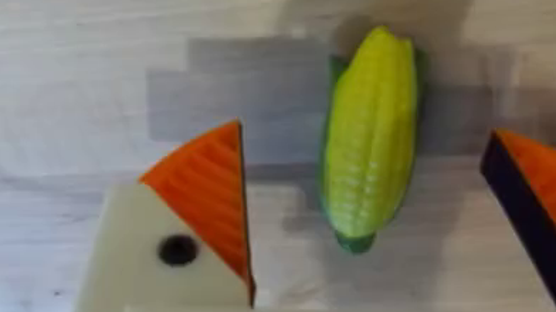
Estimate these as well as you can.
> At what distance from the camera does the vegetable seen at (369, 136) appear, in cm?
18.7 cm
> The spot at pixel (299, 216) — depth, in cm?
24.5 cm
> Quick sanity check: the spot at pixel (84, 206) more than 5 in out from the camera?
Yes
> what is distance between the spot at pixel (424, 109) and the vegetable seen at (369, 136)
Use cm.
4.1 cm
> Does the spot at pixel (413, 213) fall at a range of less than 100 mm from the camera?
No
